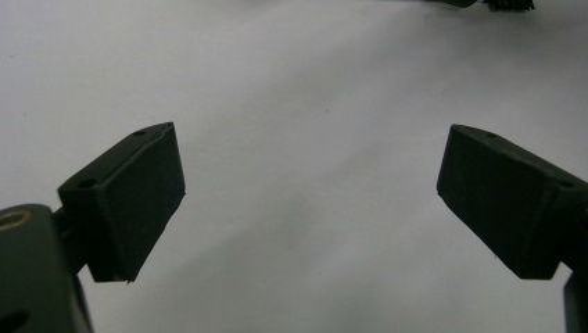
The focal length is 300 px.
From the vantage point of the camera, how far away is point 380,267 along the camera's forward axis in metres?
0.139

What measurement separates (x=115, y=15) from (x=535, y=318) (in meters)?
0.292

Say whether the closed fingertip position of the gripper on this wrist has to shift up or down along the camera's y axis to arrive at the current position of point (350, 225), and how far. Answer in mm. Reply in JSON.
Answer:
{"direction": "down", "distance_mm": 33}

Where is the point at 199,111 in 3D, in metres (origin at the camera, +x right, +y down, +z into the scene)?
(-0.055, -0.032, 0.173)

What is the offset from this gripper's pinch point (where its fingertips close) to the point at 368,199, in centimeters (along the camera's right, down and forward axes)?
(3.2, 2.1, 4.4)

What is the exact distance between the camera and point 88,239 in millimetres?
64

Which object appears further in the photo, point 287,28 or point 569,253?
point 287,28

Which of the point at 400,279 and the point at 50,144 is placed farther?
the point at 50,144

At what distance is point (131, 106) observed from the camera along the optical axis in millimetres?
176

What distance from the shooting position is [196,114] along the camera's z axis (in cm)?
17.2

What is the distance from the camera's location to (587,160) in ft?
0.512

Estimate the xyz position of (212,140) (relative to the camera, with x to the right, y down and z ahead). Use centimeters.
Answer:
(-4.5, -1.4, 16.5)

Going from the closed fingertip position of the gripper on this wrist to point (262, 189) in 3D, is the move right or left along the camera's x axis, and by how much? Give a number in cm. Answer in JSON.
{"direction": "left", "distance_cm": 2.1}

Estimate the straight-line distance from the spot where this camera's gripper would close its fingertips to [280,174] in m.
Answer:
0.052

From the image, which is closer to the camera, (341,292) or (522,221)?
(522,221)

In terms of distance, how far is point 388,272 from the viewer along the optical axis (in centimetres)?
13.8

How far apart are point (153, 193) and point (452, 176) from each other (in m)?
0.086

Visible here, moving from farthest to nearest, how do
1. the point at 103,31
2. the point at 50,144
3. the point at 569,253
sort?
1. the point at 103,31
2. the point at 50,144
3. the point at 569,253

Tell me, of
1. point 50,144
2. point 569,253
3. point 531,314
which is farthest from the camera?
point 50,144

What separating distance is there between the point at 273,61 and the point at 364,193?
9.7 cm

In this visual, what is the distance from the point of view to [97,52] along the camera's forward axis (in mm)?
192

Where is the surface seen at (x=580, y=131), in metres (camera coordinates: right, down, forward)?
(0.155, -0.019, 0.162)

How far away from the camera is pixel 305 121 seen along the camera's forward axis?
16.9 centimetres

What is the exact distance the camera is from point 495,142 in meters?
0.079

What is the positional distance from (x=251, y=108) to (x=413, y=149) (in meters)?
0.092

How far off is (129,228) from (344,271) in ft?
0.323

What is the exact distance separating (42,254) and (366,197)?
5.05 inches
